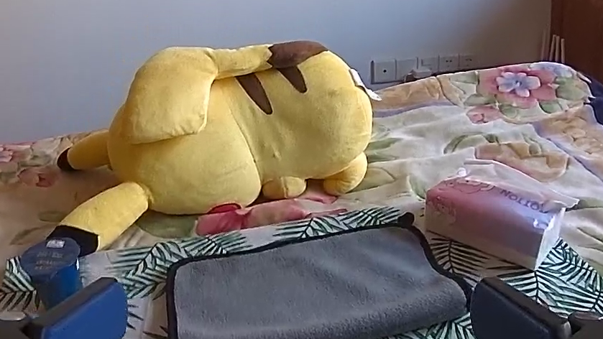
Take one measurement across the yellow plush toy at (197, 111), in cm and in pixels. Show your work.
True size ≈ 21.7 cm
Edge pixels: (182, 47), (219, 204)
Size in pixels = sqrt((219 - 182)^2 + (204 - 47)^2) = 161 px
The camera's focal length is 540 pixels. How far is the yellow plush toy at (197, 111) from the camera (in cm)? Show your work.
Distance from the camera = focal length * true size / size in pixels = 540 * 21.7 / 161 = 72.8 cm
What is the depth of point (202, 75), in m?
0.685
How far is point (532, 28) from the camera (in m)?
1.827
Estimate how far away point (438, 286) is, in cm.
48.7
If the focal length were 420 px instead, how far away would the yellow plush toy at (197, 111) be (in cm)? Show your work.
Distance from the camera = focal length * true size / size in pixels = 420 * 21.7 / 161 = 56.6 cm
